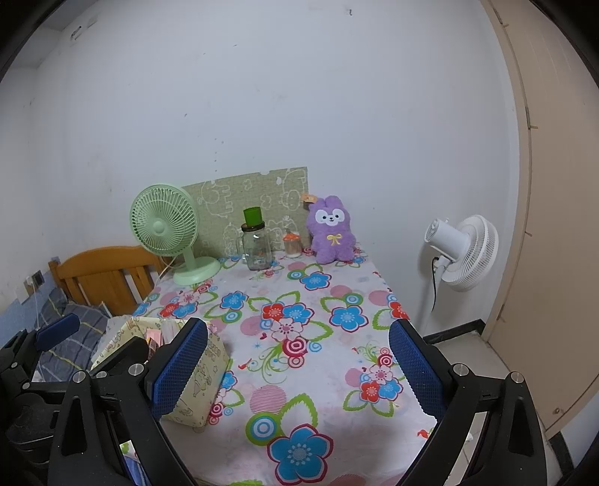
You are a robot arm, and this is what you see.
**Question:** Suppose the purple plush toy is dragged straight away from the white floor fan @ (467, 248). Which way does it move in the camera's view, left or right?
**Answer:** left

**Question:** If a person looks straight into the lens, is the white floor fan @ (467, 248) on their left side relative to the purple plush toy?
**Answer:** yes

**Question:** After flipping this image so left swaps with right, is the green desk fan @ (163, 217) on the right or left?
**Answer:** right

